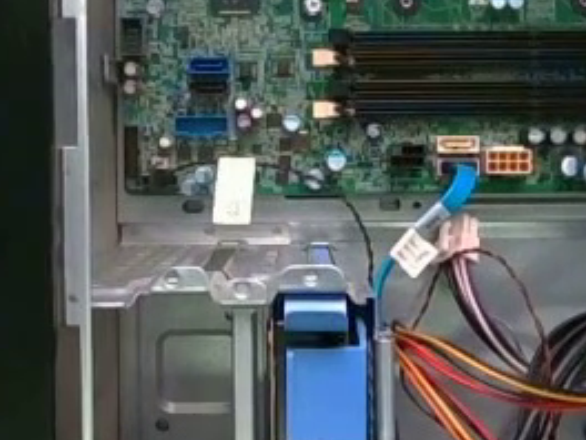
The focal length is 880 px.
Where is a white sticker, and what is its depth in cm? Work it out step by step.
Pixel: (236, 170)
Endpoints: (231, 225), (237, 159)
Apparent size = √((237 − 231)² + (225 − 159)²) = 66 px
Physical size ≈ 2.4 cm
Distance = focal length × physical size ÷ apparent size = 880 × 2.4 ÷ 66 = 32.0 cm
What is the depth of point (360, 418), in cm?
22.8
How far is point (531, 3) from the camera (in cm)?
36.7
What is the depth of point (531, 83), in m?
0.36
